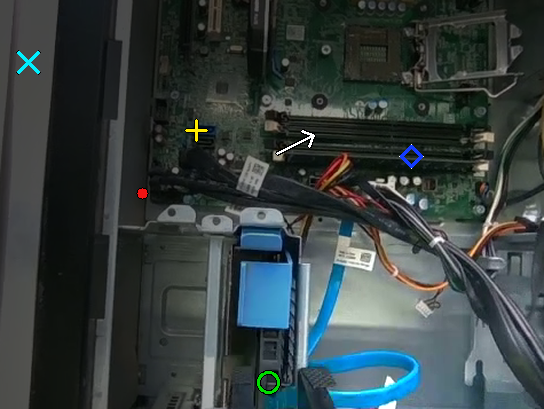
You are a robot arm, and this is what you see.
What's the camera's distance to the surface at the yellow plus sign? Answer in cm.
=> 32.2 centimeters
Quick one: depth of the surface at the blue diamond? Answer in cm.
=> 31.6 centimeters
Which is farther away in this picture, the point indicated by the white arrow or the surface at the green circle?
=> The point indicated by the white arrow
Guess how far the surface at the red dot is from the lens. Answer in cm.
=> 29.4 centimeters
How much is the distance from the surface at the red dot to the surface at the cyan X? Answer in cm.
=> 15.4 centimeters
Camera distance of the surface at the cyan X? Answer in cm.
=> 34.2 centimeters
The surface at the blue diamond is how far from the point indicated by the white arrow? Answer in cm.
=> 6.9 centimeters
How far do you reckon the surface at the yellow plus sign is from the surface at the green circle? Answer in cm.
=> 19.4 centimeters
